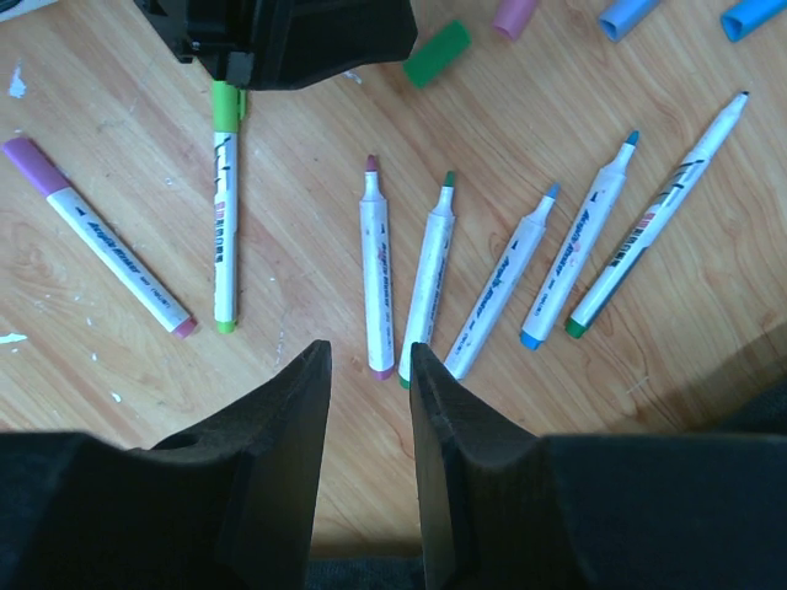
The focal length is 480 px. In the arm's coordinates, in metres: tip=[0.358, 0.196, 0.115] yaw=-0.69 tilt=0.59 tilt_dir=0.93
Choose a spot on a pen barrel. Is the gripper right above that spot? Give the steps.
Pen barrel: pixel (375, 248)
Spot straight below the gripper: (382, 282)
Gap right in the image ≈ -0.003 m
Gap up in the image ≈ 0.017 m
Image right, in the arm's axes = (cos(yaw), sin(yaw)) = (cos(-0.69), sin(-0.69)) = (0.771, -0.637)
Image up, in the arm's axes = (-sin(yaw), cos(yaw)) = (0.637, 0.771)
Move = gap right × image right + gap up × image up = -0.003 × (0.771, -0.637) + 0.017 × (0.637, 0.771) = (0.009, 0.015) m
Target = tip + move = (0.358, 0.196) + (0.009, 0.015) = (0.367, 0.211) m
Distance to move = √(0.009² + 0.015²) = 0.017 m
Lined up (within 0.02 m)? 0.017 < 0.02, so yes
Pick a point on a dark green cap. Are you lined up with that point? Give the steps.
Dark green cap: pixel (446, 46)
Spot straight below the gripper: (382, 282)
Gap right in the image ≈ 0.027 m
Gap up in the image ≈ 0.105 m
Image right, in the arm's axes = (cos(yaw), sin(yaw)) = (cos(-0.69), sin(-0.69)) = (0.771, -0.637)
Image up, in the arm's axes = (-sin(yaw), cos(yaw)) = (0.637, 0.771)
Move = gap right × image right + gap up × image up = 0.027 × (0.771, -0.637) + 0.105 × (0.637, 0.771) = (0.088, 0.064) m
Target = tip + move = (0.358, 0.196) + (0.088, 0.064) = (0.446, 0.260) m
Distance to move = √(0.088² + 0.064²) = 0.109 m
Lined up (within 0.02 m)? 0.109 ≥ 0.02, so no
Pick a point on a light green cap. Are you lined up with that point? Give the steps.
Light green cap: pixel (228, 98)
Spot straight below the gripper: (382, 282)
Gap right in the image ≈ -0.069 m
Gap up in the image ≈ 0.084 m
Image right, in the arm's axes = (cos(yaw), sin(yaw)) = (cos(-0.69), sin(-0.69)) = (0.771, -0.637)
Image up, in the arm's axes = (-sin(yaw), cos(yaw)) = (0.637, 0.771)
Move = gap right × image right + gap up × image up = -0.069 × (0.771, -0.637) + 0.084 × (0.637, 0.771) = (0.000, 0.109) m
Target = tip + move = (0.358, 0.196) + (0.000, 0.109) = (0.358, 0.305) m
Distance to move = √(0.000² + 0.109²) = 0.109 m
Lined up (within 0.02 m)? 0.109 ≥ 0.02, so no
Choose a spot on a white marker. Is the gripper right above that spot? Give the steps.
White marker: pixel (608, 184)
Spot straight below the gripper: (382, 282)
Gap right in the image ≈ 0.103 m
Gap up in the image ≈ 0.048 m
Image right, in the arm's axes = (cos(yaw), sin(yaw)) = (cos(-0.69), sin(-0.69)) = (0.771, -0.637)
Image up, in the arm's axes = (-sin(yaw), cos(yaw)) = (0.637, 0.771)
Move = gap right × image right + gap up × image up = 0.103 × (0.771, -0.637) + 0.048 × (0.637, 0.771) = (0.110, -0.029) m
Target = tip + move = (0.358, 0.196) + (0.110, -0.029) = (0.468, 0.167) m
Distance to move = √(0.110² + (-0.029)²) = 0.114 m
Lined up (within 0.02 m)? 0.114 ≥ 0.02, so no
